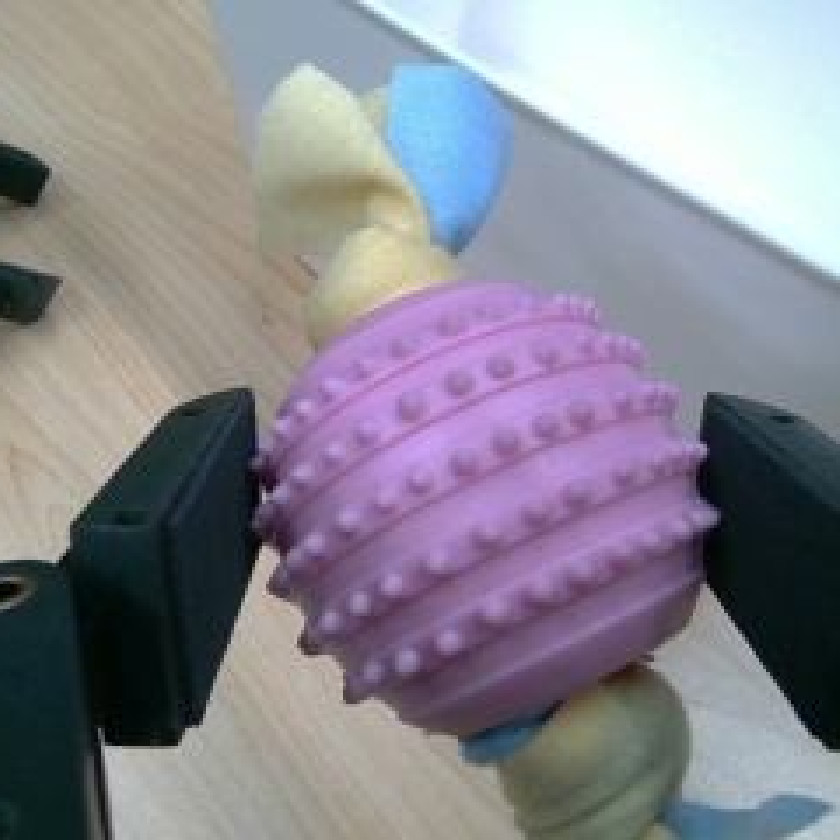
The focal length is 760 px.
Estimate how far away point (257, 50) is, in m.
0.228
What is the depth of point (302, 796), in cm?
22.2
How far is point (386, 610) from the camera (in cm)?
8.1
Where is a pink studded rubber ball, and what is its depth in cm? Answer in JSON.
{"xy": [484, 516], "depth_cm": 7.7}
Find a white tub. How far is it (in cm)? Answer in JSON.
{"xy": [827, 180], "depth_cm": 29.8}
